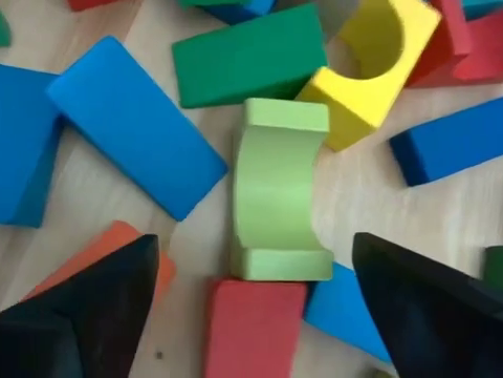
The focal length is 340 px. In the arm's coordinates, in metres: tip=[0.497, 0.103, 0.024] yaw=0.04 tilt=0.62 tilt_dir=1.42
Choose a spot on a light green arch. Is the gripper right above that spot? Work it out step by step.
Light green arch: at (280, 189)
Where the gripper would land: (256, 246)
Error right in the picture ≈ 0.013 m
Error up in the picture ≈ 0.023 m
Picture right, in the arm's axes = (cos(yaw), sin(yaw)) = (cos(0.04), sin(0.04)) = (0.999, 0.040)
Picture up, in the arm's axes = (-sin(yaw), cos(yaw)) = (-0.040, 0.999)
Move = error right × picture right + error up × picture up = 0.013 × (0.999, 0.040) + 0.023 × (-0.040, 0.999) = (0.012, 0.023) m
Goal = tip + move = (0.497, 0.103) + (0.012, 0.023) = (0.509, 0.126) m
Length of the move = √(0.012² + 0.023²) = 0.026 m
Lined up (within 0.02 m)? 0.026 ≥ 0.02, so no
